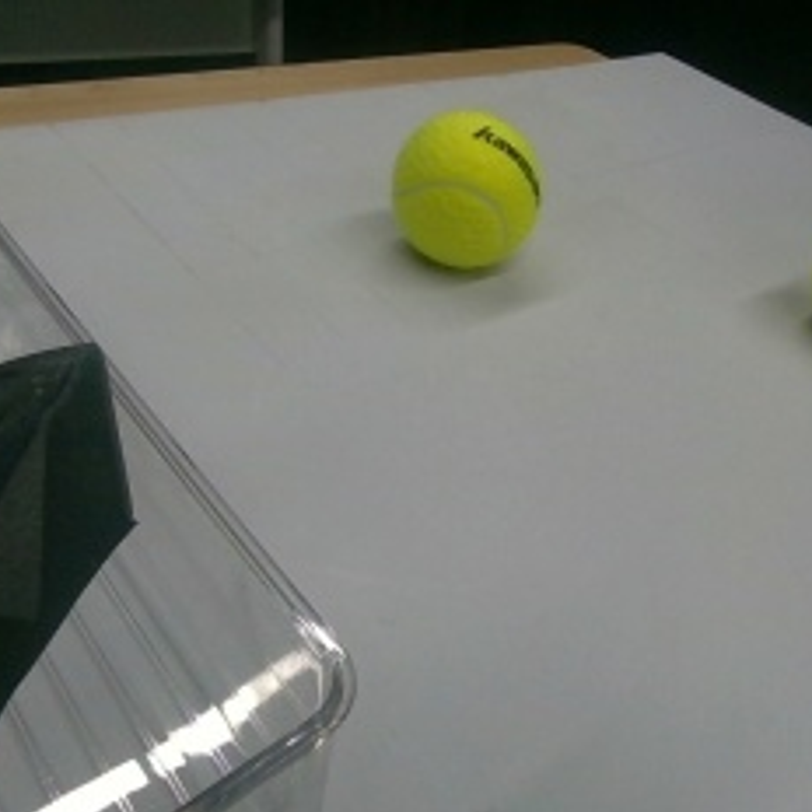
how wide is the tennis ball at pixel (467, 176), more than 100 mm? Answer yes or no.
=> No.
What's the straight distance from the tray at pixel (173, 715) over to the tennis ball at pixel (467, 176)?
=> 223 mm.
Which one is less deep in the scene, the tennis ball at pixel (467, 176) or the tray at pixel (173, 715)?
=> The tray.
